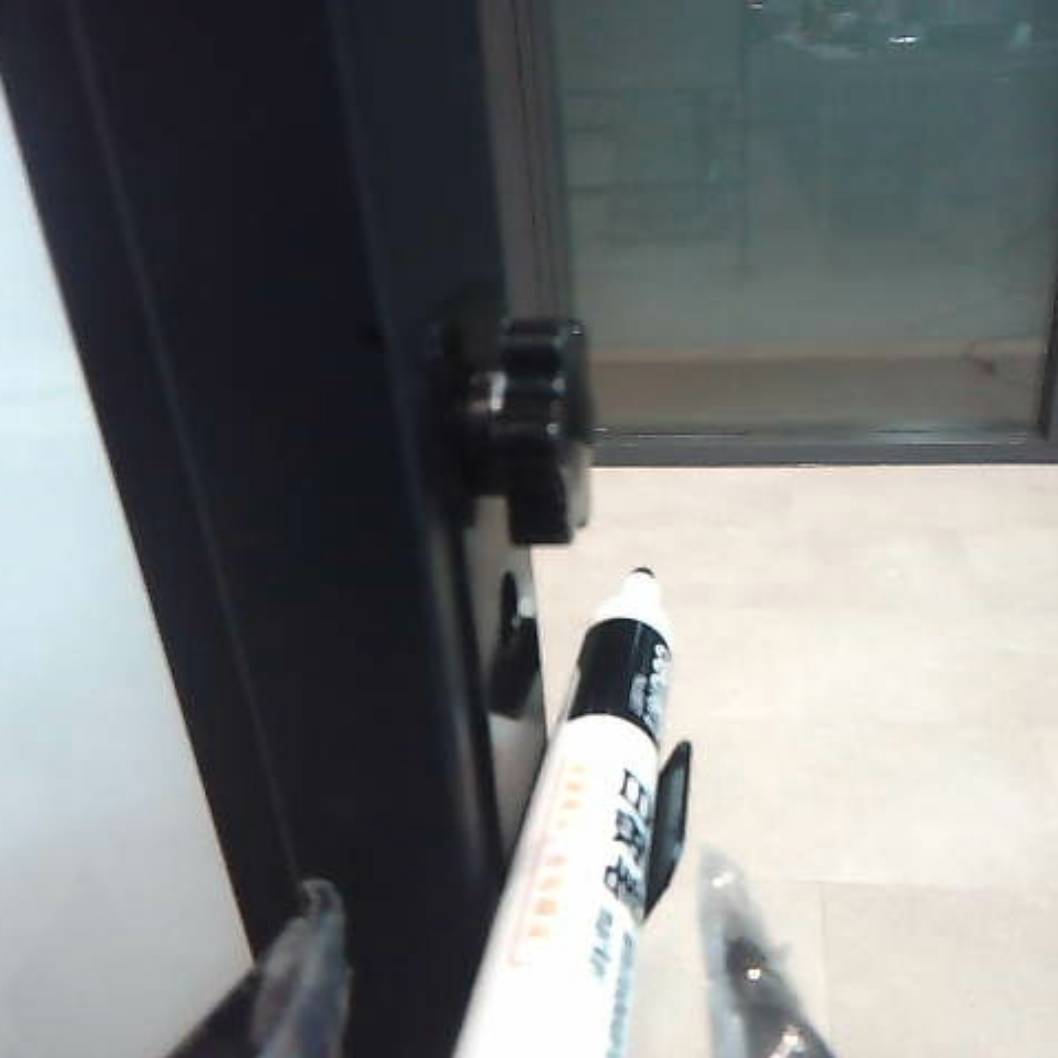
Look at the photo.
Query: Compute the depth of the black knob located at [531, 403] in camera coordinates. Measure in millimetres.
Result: roughly 91 millimetres
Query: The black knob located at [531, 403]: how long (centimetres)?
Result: roughly 2.1 centimetres
